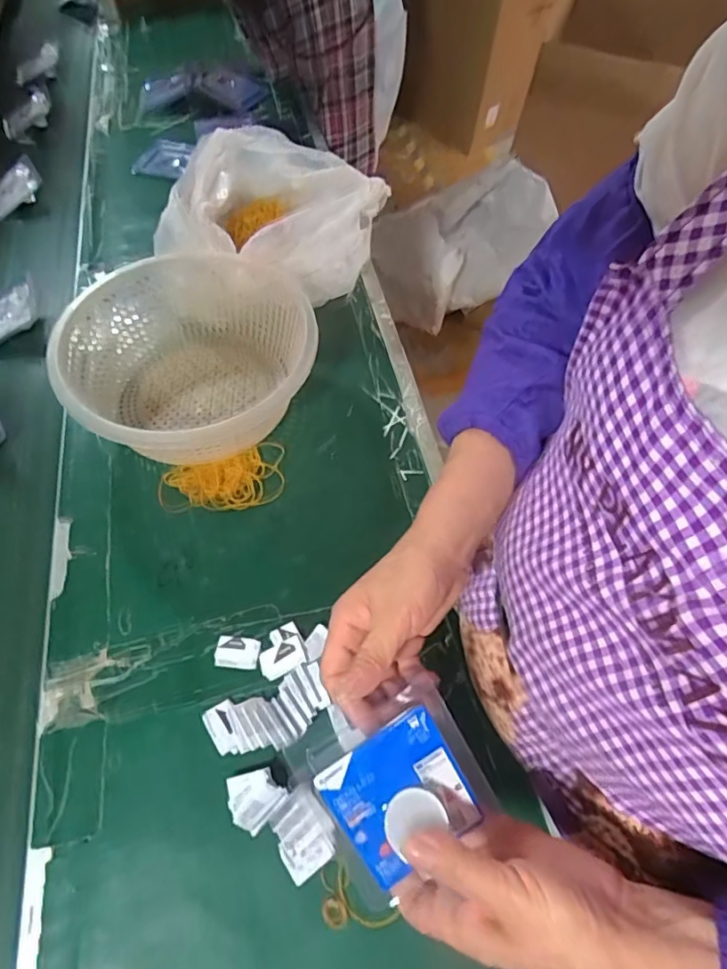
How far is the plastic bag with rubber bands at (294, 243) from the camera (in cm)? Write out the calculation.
Edges: (170, 190), (370, 255)
Real span ≈ 28.4 cm
Apparent span = √((370 - 170)² + (255 - 190)²) = 210 px
Focal length ≈ 540 px
Depth = focal length · real span / apparent span = 540 · 28.4 / 210 = 73.0 cm
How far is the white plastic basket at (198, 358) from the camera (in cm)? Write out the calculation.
Edges: (45, 355), (316, 355)
Real span ≈ 30.5 cm
Apparent span = 316 - 45 = 271 px
Depth = focal length · real span / apparent span = 540 · 30.5 / 271 = 60.8 cm
